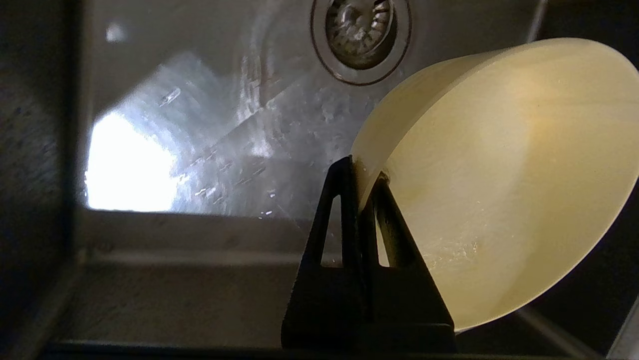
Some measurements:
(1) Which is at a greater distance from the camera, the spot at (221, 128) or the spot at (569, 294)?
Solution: spot at (569, 294)
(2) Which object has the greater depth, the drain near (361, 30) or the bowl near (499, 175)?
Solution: drain
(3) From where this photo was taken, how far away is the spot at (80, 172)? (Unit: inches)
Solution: 11.3
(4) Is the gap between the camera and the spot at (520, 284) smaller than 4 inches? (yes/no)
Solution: No.
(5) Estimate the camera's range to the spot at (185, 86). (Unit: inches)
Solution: 11.9
